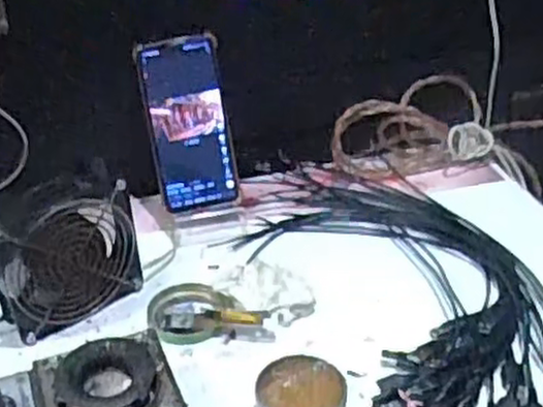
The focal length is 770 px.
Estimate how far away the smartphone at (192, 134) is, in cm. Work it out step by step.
Opposite edges: (172, 38), (203, 209)
Physical size across the view ≈ 16.6 cm
Apparent size = √((203 − 172)² + (209 − 38)²) = 174 px
Distance = focal length × physical size ÷ apparent size = 770 × 16.6 ÷ 174 = 73.5 cm
